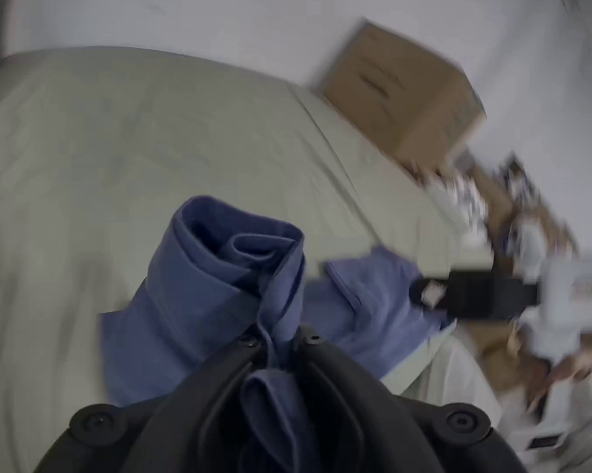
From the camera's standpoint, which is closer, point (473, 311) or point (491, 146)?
point (473, 311)

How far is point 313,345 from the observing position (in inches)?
3.45

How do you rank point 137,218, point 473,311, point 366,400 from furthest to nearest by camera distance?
point 137,218
point 473,311
point 366,400

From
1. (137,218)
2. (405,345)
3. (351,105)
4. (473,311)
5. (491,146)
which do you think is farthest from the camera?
(491,146)

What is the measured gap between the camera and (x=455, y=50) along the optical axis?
1.224 metres

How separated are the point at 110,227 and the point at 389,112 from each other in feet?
3.411

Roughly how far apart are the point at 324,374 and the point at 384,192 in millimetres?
649

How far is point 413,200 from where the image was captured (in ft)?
2.429

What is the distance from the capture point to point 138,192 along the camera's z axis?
283 mm

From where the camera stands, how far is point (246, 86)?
739 mm

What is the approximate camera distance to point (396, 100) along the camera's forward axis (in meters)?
0.869

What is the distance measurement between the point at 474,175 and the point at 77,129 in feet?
7.067

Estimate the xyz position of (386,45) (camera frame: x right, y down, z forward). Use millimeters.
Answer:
(425, -845, 840)

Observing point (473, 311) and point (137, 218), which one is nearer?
point (473, 311)

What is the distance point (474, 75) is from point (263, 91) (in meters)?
1.965

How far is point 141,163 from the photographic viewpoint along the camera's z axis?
0.316 m

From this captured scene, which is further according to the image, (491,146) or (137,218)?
(491,146)

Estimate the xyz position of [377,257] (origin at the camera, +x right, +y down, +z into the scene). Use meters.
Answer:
(0.144, 0.038, 0.420)

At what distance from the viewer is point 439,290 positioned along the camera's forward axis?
205mm

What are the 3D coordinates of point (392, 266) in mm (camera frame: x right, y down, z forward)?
(171, 54, 416)

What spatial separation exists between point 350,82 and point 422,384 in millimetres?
1214

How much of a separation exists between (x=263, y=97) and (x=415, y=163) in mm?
782

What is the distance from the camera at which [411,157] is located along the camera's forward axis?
1006 mm
